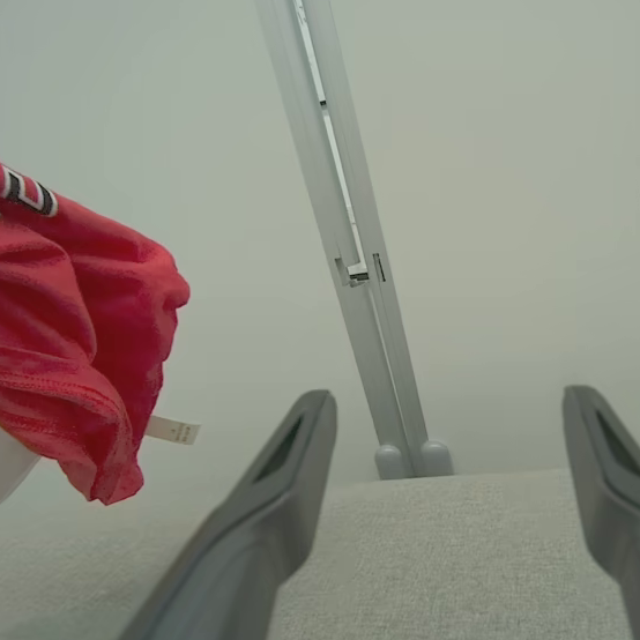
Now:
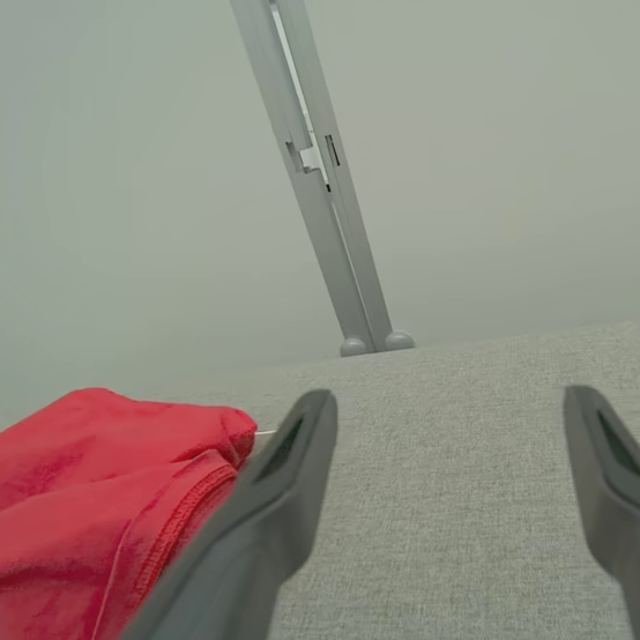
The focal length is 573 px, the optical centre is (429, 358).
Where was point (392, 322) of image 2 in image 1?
[428, 432]
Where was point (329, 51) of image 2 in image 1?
[380, 175]
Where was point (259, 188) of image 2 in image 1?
[304, 297]
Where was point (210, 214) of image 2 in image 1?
[256, 318]
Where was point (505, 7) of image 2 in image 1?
[550, 140]
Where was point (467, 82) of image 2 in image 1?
[511, 207]
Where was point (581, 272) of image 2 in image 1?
[623, 389]
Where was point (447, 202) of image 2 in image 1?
[488, 317]
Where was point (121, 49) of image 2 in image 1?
[185, 166]
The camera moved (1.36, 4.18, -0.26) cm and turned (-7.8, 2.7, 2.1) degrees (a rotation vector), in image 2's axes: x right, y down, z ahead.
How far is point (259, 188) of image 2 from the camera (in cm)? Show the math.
In image 1: (304, 297)
Lens distortion: small
Without the rotation = (304, 297) rotated by (7.8, -2.7, -2.1) degrees = (268, 221)
Disparity in y = 221 − 188 = 33 px
Pixels from centre = 221 − 358 = -137 px
Depth = (focal length × move down − pixels from centre × move ahead) / disparity = (573 × 4.18 − (-137) × (-0.26)) / 33 = (2395.14 − 35.62) / 33 = 2359.52 / 33 = 71.5 cm
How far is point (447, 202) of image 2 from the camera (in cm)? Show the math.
In image 1: (488, 317)
Lens distortion: small
Without the rotation = (488, 317) rotated by (7.8, -2.7, -2.1) degrees = (459, 236)
Disparity in y = 236 − 202 = 34 px
Pixels from centre = 236 − 358 = -122 px
Depth = (focal length × move down − pixels from centre × move ahead) / disparity = (573 × 4.18 − (-122) × (-0.26)) / 34 = (2395.14 − 31.72) / 34 = 2363.42 / 34 = 69.5 cm
